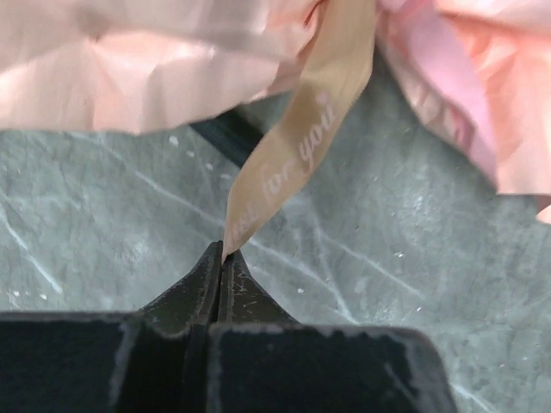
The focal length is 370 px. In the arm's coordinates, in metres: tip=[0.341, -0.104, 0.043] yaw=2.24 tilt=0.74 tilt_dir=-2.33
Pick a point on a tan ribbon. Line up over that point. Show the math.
Tan ribbon: pixel (289, 152)
Where the gripper would land: (238, 233)
Offset right in the image: about 0.024 m
Offset up in the image: about 0.040 m
Image right, in the arm's axes = (cos(yaw), sin(yaw)) = (cos(2.24), sin(2.24)) = (-0.620, 0.784)
Image up, in the arm's axes = (-sin(yaw), cos(yaw)) = (-0.784, -0.620)
Move = offset right * image right + offset up * image up = 0.024 * (-0.620, 0.784) + 0.040 * (-0.784, -0.620) = (-0.046, -0.006) m
Goal = tip + move = (0.341, -0.104) + (-0.046, -0.006) = (0.295, -0.110) m
Distance to move = sqrt((-0.046)^2 + (-0.006)^2) = 0.046 m
Lined up before the move (within 0.02 m)? 0.046 >= 0.02, so no
